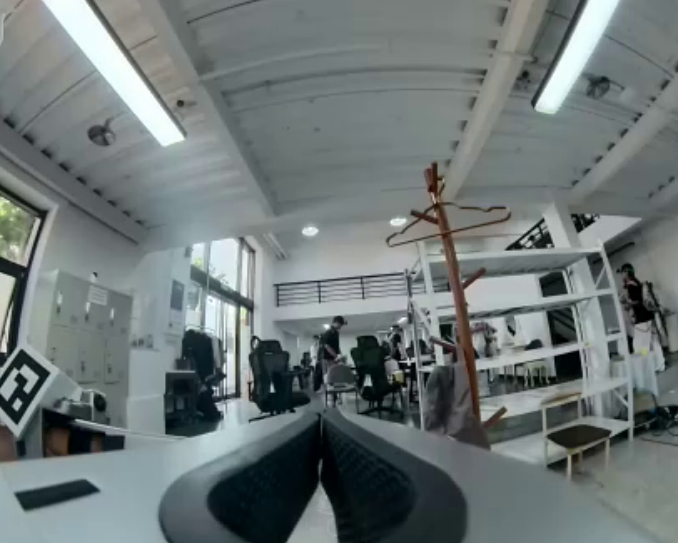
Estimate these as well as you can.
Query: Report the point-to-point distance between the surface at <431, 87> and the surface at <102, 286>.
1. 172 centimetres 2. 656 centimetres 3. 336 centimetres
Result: 3.
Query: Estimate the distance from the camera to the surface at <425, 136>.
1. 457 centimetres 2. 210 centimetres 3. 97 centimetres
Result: 2.
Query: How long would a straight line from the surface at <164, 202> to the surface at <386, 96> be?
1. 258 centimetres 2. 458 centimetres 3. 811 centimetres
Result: 1.
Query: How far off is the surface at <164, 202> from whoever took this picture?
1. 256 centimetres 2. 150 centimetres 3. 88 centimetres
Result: 1.
